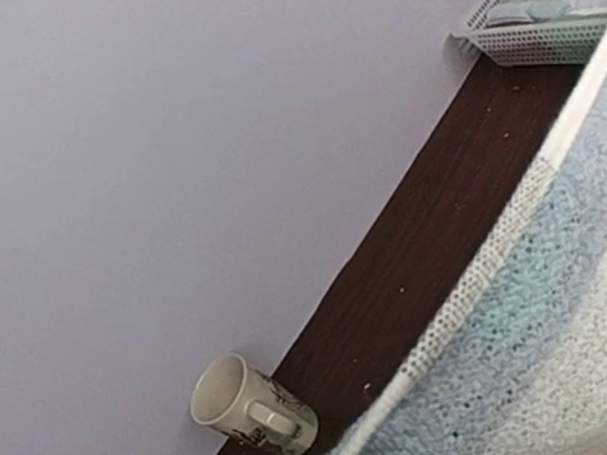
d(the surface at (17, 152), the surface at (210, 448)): 0.48 m.
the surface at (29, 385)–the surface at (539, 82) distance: 0.84 m.
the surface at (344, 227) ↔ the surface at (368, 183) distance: 0.08 m.
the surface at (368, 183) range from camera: 0.78 m.
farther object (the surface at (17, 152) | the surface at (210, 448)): The surface at (210, 448).
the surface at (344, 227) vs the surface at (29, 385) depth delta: 0.22 m.
